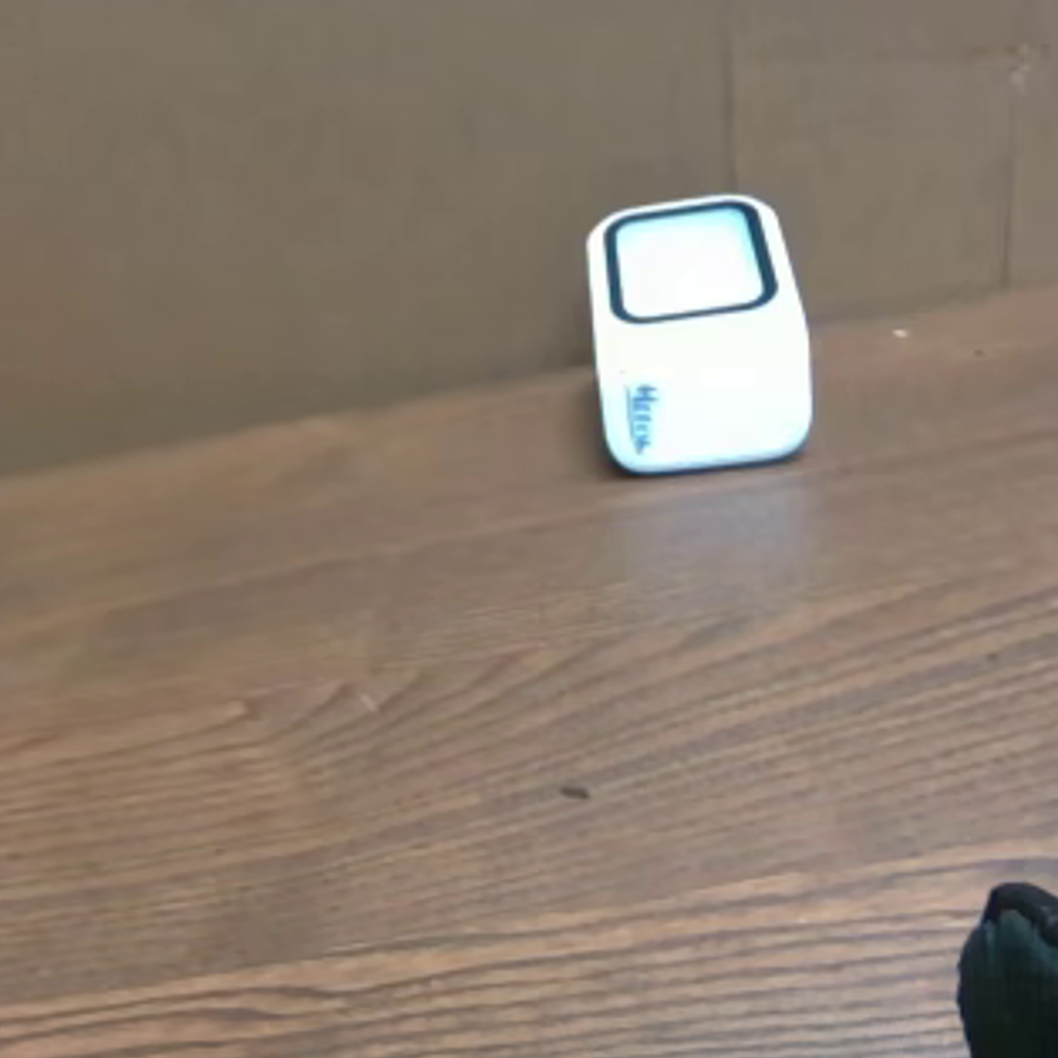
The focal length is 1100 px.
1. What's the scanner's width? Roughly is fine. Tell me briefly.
I'd put it at 4 inches.
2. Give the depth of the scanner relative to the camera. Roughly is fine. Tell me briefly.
About 19 inches from the camera.
